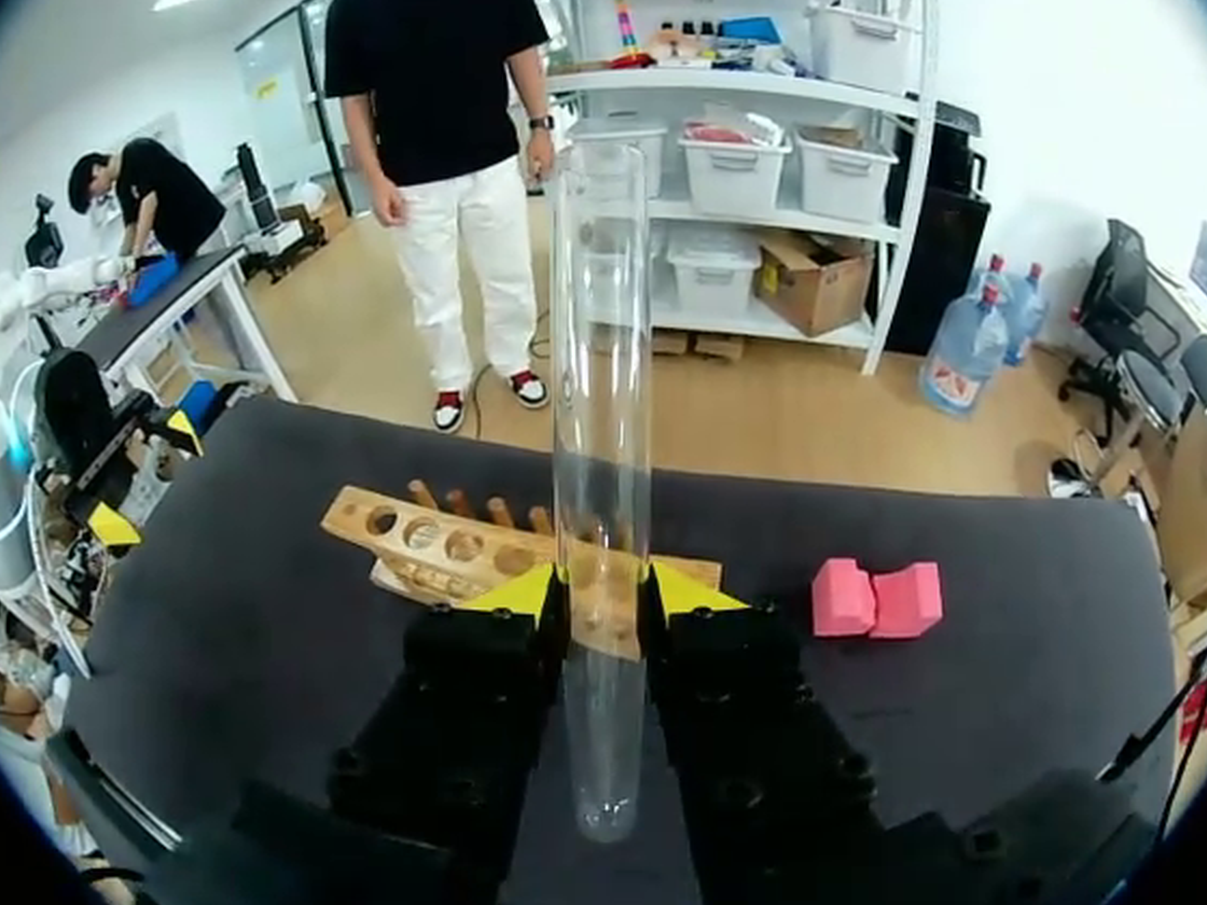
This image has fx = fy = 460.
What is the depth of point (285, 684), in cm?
22.4
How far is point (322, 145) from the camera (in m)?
2.993
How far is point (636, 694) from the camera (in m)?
0.090
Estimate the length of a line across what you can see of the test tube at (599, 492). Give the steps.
Physical size: about 2.0 cm
Edges: (555, 492), (649, 492)
Size in pixels = 649 - 555 = 94 px
